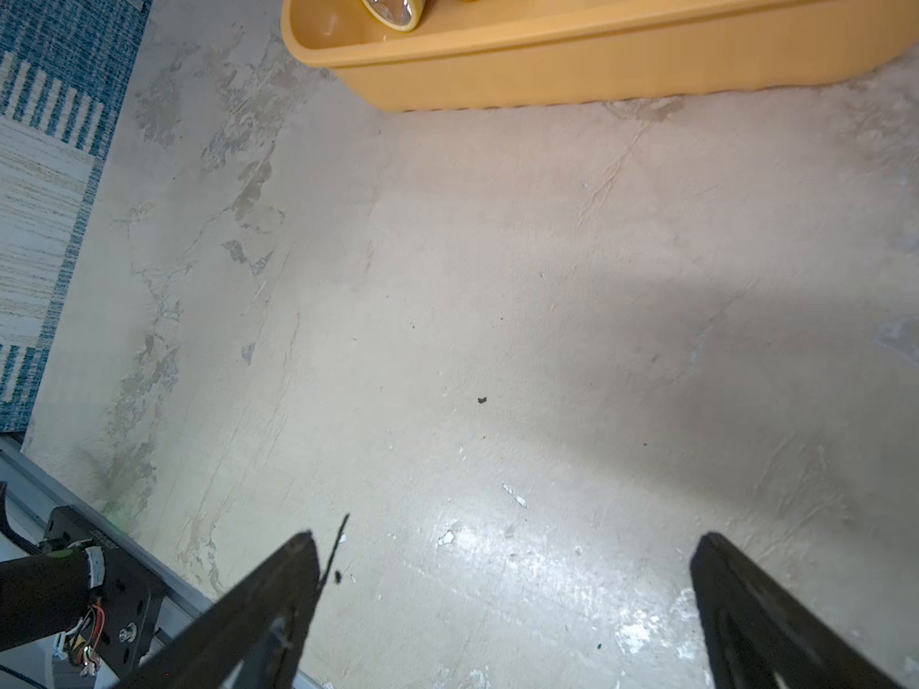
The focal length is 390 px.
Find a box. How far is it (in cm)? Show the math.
Pixel: (559, 66)
Edges: (293, 55), (899, 55)
Size in the image = 899 - 293 = 606 px
Physical size ≈ 30.7 cm
Distance = focal length * physical size / size in the image = 390 * 30.7 / 606 = 19.8 cm
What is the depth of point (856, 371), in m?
0.163
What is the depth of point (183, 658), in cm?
6.1
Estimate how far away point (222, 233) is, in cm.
36.6
